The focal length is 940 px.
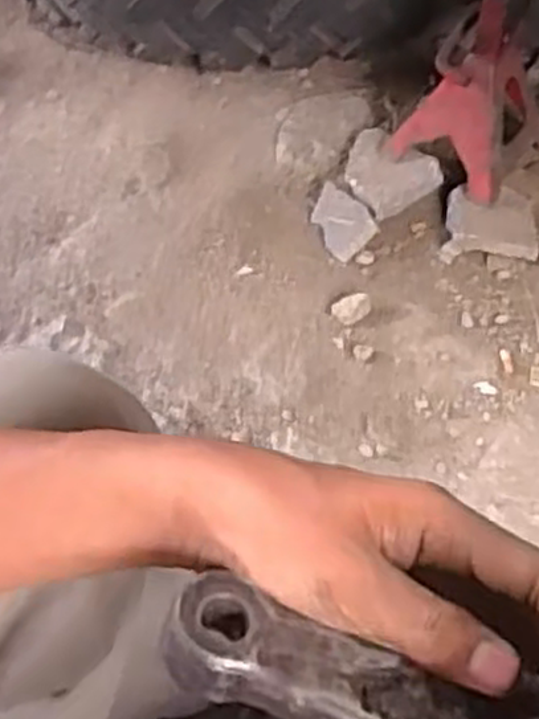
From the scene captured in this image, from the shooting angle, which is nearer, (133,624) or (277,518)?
(277,518)

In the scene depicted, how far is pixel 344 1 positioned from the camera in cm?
119.1

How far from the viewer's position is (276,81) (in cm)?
132.7

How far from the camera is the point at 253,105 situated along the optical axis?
1.308m

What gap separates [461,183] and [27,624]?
870 millimetres

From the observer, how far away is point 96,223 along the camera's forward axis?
118.4 cm

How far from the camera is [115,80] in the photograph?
4.441ft

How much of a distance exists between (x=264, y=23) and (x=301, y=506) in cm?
101.0

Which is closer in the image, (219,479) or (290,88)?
(219,479)

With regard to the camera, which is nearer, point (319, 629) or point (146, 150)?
point (319, 629)

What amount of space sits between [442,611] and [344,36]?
1.087 m

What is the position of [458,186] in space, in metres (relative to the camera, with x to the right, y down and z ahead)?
(0.240, -0.220, 1.163)

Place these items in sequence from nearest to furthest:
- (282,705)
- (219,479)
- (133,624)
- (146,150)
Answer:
(282,705) < (219,479) < (133,624) < (146,150)

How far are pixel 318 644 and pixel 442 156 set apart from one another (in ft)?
3.083

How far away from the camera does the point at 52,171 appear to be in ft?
4.058

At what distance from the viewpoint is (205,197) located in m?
1.210

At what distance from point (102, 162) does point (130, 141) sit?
0.182 feet

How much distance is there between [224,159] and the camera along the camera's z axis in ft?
4.115

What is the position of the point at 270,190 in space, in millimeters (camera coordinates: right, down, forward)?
(2, -226, 1232)

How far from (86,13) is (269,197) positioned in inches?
14.71

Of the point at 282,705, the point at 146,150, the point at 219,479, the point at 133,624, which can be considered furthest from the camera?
the point at 146,150

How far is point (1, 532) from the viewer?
1.141ft

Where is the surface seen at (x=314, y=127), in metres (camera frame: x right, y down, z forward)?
(0.062, -0.322, 1.271)
